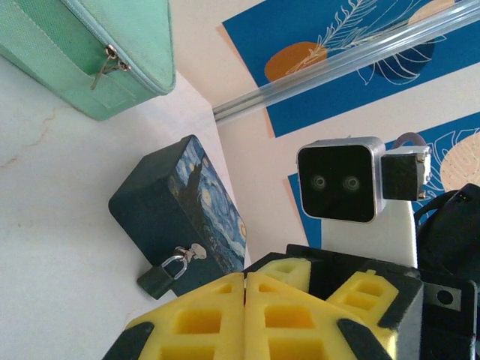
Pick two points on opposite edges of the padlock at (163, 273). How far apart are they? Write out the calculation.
Real size ≈ 5.2 cm
Edges: (146, 291), (183, 254)
Apparent size = √((183 − 146)² + (291 − 254)²) = 52 px
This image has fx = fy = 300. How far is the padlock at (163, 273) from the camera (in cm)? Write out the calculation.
Depth = focal length × real size ÷ apparent size = 300 × 5.2 ÷ 52 = 30.0 cm
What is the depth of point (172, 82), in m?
0.32
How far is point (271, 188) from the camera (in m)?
0.76
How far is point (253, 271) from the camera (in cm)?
14.2
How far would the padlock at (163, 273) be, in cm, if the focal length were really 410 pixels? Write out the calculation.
Depth = focal length × real size ÷ apparent size = 410 × 5.2 ÷ 52 = 41.0 cm
